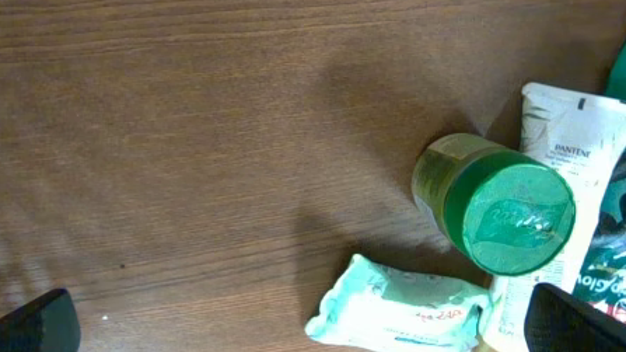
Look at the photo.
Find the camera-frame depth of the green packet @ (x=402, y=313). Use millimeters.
301 millimeters
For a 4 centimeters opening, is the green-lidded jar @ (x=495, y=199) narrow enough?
no
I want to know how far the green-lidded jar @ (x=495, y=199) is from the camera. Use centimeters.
24.0 centimeters
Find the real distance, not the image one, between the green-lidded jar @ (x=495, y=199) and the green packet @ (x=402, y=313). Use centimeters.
10.8 centimeters
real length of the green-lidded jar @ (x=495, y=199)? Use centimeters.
10.0 centimeters
